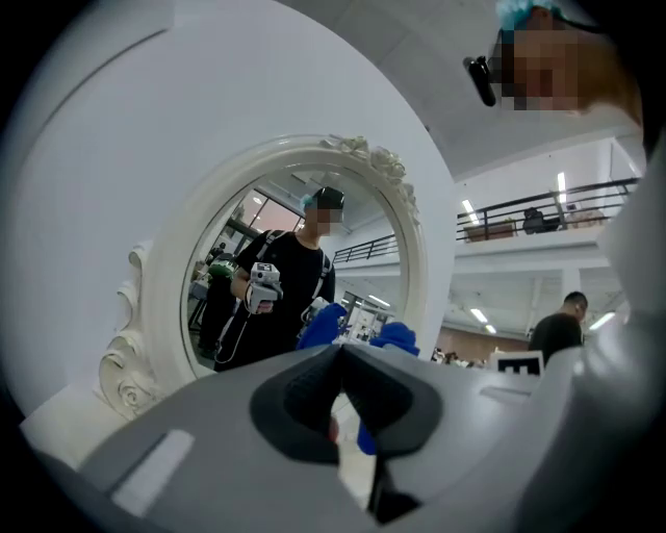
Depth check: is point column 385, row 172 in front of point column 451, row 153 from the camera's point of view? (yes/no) yes
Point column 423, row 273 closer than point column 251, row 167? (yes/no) no
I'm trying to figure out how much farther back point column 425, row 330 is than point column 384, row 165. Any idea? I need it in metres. 0.127 m
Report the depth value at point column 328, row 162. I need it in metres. 0.286 m
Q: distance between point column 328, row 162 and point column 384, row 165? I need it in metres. 0.128 m
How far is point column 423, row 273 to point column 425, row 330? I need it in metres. 0.202 m
